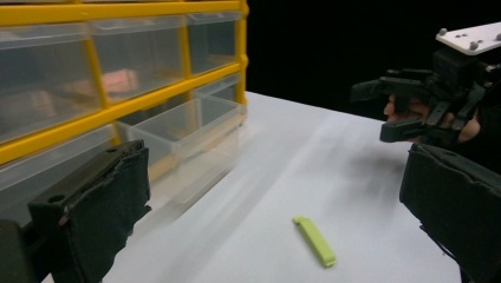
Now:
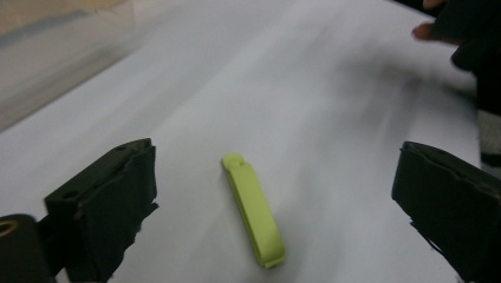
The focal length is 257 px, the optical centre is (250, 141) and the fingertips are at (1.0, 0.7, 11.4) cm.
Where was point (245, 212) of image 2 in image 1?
[311, 241]
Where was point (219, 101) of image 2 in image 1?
[284, 189]
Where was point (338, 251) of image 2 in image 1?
[367, 259]
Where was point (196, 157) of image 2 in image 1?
[279, 219]
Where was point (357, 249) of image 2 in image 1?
[378, 258]
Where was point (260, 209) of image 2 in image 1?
[319, 238]
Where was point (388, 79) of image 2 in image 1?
[381, 166]
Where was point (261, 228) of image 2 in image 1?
[321, 245]
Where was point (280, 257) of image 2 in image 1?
[334, 260]
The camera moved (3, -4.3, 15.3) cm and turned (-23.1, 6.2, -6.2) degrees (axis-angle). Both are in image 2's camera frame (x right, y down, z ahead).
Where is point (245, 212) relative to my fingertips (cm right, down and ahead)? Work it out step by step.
Same point in image 1: (311, 241)
Lens distortion: small
Corrected for the turn = (311, 241) rotated by (23.1, -6.2, 6.2) degrees = (274, 136)
Disparity in y = 136 - 212 = -76 px
Pixels from centre = 136 - 141 = -5 px
Depth = (focal length · move down - pixels from centre · move ahead) / disparity = (257 · (-4.3) - (-5) · 15.3) / (-76) = (-1105.1 - (-76.5)) / (-76) = -1028.6 / (-76) = 13.5 cm
Right of the camera = (x - centre x) · depth / focal length = (245 - 250) · 13.5 / 257 = -0.3 cm
Down from the camera = (y - centre y) · depth / focal length = (212 - 141) · 13.5 / 257 = 3.7 cm
From the fingertips = (right, down, depth) - fingertips = (-0.3, 3.7, 13.5) - (1.0, 0.7, 11.4) = (-1.3, 3.0, 2.1) cm
If I closed now, would that point be between the fingertips? no
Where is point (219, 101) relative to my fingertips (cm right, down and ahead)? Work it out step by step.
Same point in image 1: (284, 189)
Lens distortion: small
Corrected for the turn = (284, 189) rotated by (23.1, -6.2, 6.2) degrees = (256, 86)
Disparity in x = 256 - 219 = 37 px
Pixels from centre = 256 - 250 = 6 px
Depth = (focal length · move right - pixels from centre · move ahead) / disparity = (257 · 3 - 6 · 15.3) / 37 = (771 - 91.8) / 37 = 679.2 / 37 = 18.4 cm
Right of the camera = (x - centre x) · depth / focal length = (219 - 250) · 18.4 / 257 = -2.2 cm
Down from the camera = (y - centre y) · depth / focal length = (101 - 141) · 18.4 / 257 = -2.9 cm
From the fingertips = (right, down, depth) - fingertips = (-2.2, -2.9, 18.4) - (1.0, 0.7, 11.4) = (-3.2, -3.6, 7.0) cm
If I closed now, would that point be between the fingertips? no
